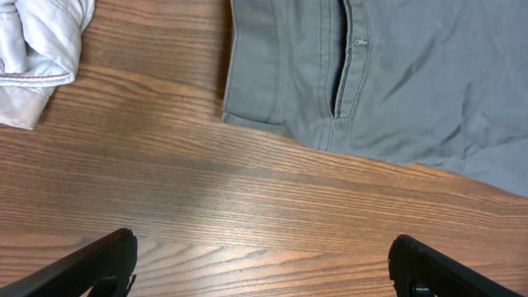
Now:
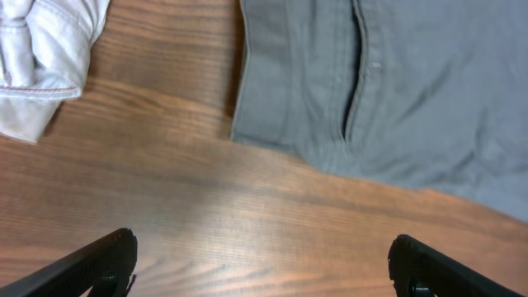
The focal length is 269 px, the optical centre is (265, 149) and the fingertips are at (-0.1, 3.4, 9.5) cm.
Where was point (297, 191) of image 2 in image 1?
[290, 171]
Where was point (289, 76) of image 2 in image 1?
[277, 54]
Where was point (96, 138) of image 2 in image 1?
[90, 124]
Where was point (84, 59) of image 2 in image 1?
[75, 45]
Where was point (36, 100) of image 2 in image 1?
[30, 87]
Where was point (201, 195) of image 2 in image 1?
[196, 178]
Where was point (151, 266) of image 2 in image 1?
[151, 250]
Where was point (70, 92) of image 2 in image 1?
[63, 78]
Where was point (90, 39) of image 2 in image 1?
[80, 25]
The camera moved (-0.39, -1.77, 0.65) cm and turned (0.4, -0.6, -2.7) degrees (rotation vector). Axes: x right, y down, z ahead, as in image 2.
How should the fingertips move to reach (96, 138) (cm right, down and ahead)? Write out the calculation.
In image 1: (90, 124)
Lens distortion: small
With the camera's turn undone = (90, 124) rotated by (-0.4, 0.6, 2.7) degrees = (95, 118)
Disparity in y = 118 − 138 = -20 px
Pixels from centre = 118 − 149 = -31 px
Depth = (focal length × move down − pixels from centre × move ahead) ÷ disparity = (269 × (-1.77) − (-31) × 0.65) ÷ (-20) = (-476.13 − (-20.15)) ÷ (-20) = -455.98 ÷ (-20) = 22.8 cm
Right of the camera ≈ -14.5 cm
Down from the camera ≈ -1.0 cm
From the fingertips = (right, down, depth) − fingertips = (-14.5, -1.0, 22.8) − (-0.1, 3.4, 9.5) = (-14.4, -4.4, 13.3) cm
Would the fingertips close on that exact spot? no
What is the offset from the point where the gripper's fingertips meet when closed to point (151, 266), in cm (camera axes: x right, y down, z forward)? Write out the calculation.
In image 1: (151, 250)
Lens distortion: small
With the camera's turn undone = (151, 250) rotated by (-0.4, 0.6, 2.7) degrees = (149, 246)
Disparity in y = 246 − 266 = -20 px
Pixels from centre = 246 − 149 = 97 px
Depth = (focal length × move down − pixels from centre × move ahead) ÷ disparity = (269 × (-1.77) − 97 × 0.65) ÷ (-20) = (-476.13 − 63.05) ÷ (-20) = -539.18 ÷ (-20) = 27.0 cm
Right of the camera ≈ -11.5 cm
Down from the camera ≈ 11.9 cm
From the fingertips = (right, down, depth) − fingertips = (-11.5, 11.9, 27.0) − (-0.1, 3.4, 9.5) = (-11.4, 8.5, 17.5) cm
Would the fingertips close on that exact spot? no
